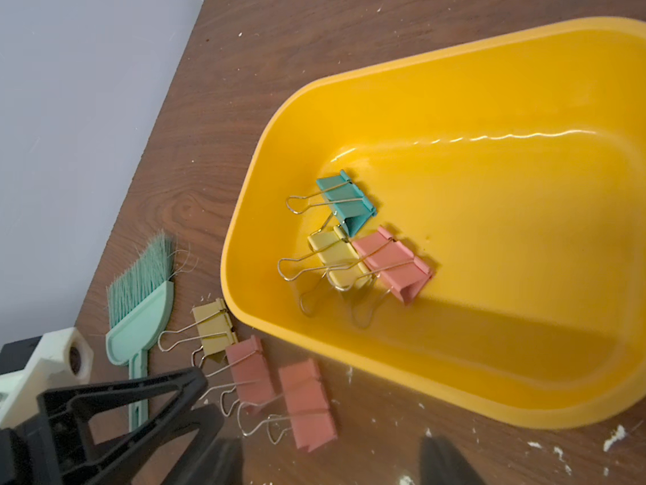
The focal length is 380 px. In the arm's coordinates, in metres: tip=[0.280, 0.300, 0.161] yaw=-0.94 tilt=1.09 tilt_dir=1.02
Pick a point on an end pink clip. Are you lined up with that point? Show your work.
End pink clip: pixel (307, 403)
Going straight down, the gripper lands at: (480, 465)
Gap right in the picture: about -0.105 m
Gap up in the picture: about 0.034 m
Picture right, in the arm's axes = (cos(yaw), sin(yaw)) = (cos(-0.94), sin(-0.94)) = (0.590, -0.808)
Picture up, in the arm's axes = (-sin(yaw), cos(yaw)) = (0.808, 0.590)
Move = gap right * picture right + gap up * picture up = -0.105 * (0.590, -0.808) + 0.034 * (0.808, 0.590) = (-0.034, 0.105) m
Goal = tip + move = (0.280, 0.300) + (-0.034, 0.105) = (0.246, 0.405) m
Length of the move = sqrt((-0.034)^2 + 0.105^2) = 0.110 m
Lined up (within 0.02 m)? 0.110 >= 0.02, so no
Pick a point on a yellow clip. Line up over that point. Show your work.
Yellow clip: pixel (214, 328)
Going straight down, the gripper lands at: (480, 465)
Gap right in the picture: about -0.205 m
Gap up in the picture: about 0.099 m
Picture right, in the arm's axes = (cos(yaw), sin(yaw)) = (cos(-0.94), sin(-0.94)) = (0.590, -0.808)
Picture up, in the arm's axes = (-sin(yaw), cos(yaw)) = (0.808, 0.590)
Move = gap right * picture right + gap up * picture up = -0.205 * (0.590, -0.808) + 0.099 * (0.808, 0.590) = (-0.041, 0.224) m
Goal = tip + move = (0.280, 0.300) + (-0.041, 0.224) = (0.239, 0.524) m
Length of the move = sqrt((-0.041)^2 + 0.224^2) = 0.228 m
Lined up already (within 0.02 m)? 0.228 >= 0.02, so no
